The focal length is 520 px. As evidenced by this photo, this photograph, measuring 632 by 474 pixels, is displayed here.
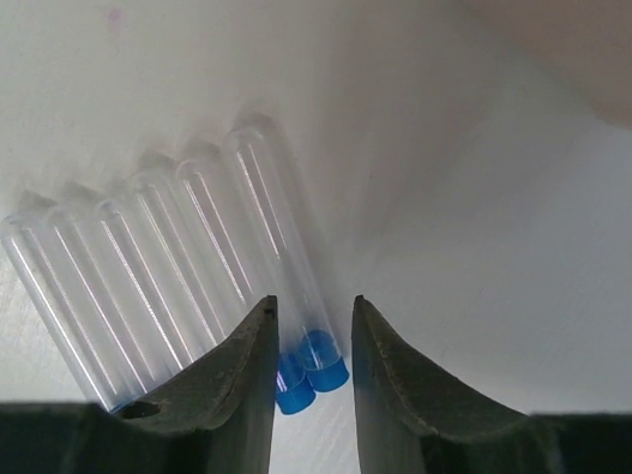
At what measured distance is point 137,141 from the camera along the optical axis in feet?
0.486

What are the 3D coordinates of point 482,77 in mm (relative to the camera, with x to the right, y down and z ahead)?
(49, -47, 153)

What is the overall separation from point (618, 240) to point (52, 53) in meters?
0.181

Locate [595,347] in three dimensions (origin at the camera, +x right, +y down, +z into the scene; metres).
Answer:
(0.098, 0.039, 0.178)

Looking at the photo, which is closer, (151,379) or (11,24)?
(11,24)

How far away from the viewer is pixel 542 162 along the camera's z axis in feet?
0.528

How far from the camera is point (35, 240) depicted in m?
0.151

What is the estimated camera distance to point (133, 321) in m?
0.159

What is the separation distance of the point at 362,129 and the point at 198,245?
60mm

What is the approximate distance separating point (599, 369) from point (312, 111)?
5.28 inches

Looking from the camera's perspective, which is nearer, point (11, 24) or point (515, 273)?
point (11, 24)

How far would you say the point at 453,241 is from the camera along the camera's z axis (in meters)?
0.164

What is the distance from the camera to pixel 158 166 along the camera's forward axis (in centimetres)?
15.0

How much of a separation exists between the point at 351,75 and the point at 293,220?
4.6 cm

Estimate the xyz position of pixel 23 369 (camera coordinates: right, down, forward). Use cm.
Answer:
(-9.1, 4.1, 16.0)

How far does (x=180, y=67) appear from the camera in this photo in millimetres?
145

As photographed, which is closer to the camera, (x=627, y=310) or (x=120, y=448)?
(x=120, y=448)

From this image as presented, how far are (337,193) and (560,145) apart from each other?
7.1 centimetres

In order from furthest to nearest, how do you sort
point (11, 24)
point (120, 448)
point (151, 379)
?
point (151, 379), point (11, 24), point (120, 448)

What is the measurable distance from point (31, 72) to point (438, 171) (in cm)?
11.9

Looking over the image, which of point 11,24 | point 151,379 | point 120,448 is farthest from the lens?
point 151,379

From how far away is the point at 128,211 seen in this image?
0.498 ft

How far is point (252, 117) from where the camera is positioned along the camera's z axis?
150 mm
